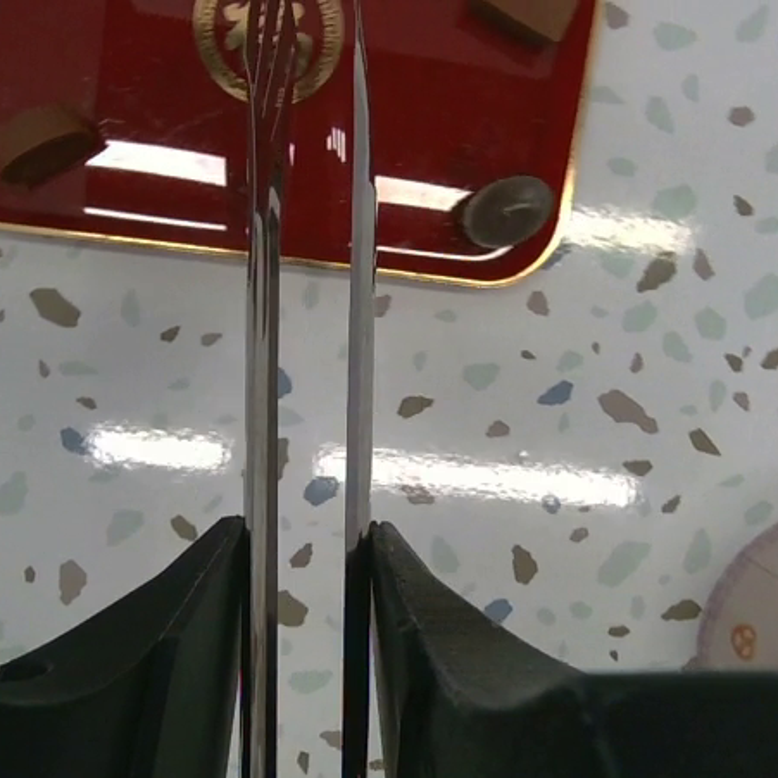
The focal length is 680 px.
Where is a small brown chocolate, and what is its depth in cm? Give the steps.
Position in the image: (43, 142)
Edge pixels: (26, 111), (58, 174)
Span in pixels = √((58 − 26)² + (174 − 111)²) = 71 px
True span ≈ 2.4 cm
Depth = focal length × true span / span in pixels = 680 × 2.4 / 71 = 23.0 cm
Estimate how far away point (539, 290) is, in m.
0.28
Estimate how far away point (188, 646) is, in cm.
8.5
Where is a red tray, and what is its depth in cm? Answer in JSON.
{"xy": [476, 107], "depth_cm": 26.0}
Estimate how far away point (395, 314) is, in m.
0.28
